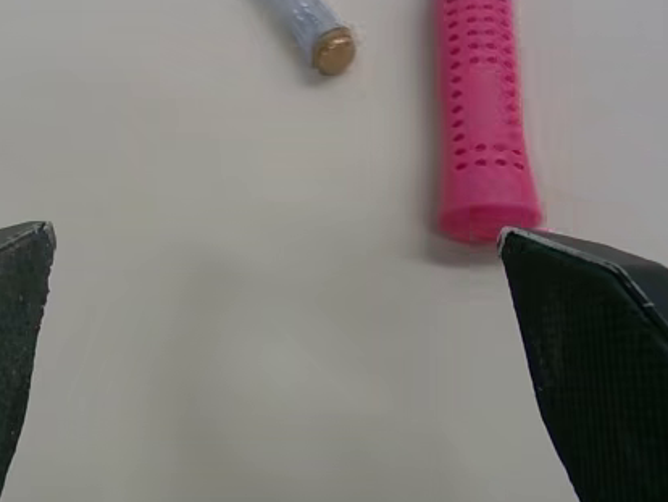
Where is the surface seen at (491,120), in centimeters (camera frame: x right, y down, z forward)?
(3.9, -3.3, 16.4)

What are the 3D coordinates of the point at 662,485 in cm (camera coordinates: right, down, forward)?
(3.4, 2.4, 6.7)

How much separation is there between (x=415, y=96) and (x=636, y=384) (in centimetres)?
12.8

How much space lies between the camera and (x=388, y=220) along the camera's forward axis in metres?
0.162

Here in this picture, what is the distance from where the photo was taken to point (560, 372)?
0.279ft

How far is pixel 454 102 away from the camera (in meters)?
0.172

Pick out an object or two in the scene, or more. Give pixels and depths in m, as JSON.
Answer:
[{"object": "hammer handle", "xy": [483, 87], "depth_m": 0.170}]

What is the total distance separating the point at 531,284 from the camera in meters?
0.094

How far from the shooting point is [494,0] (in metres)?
0.186

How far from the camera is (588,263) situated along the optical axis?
79 mm

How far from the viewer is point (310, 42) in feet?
0.643

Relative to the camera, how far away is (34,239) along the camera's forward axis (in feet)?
0.288
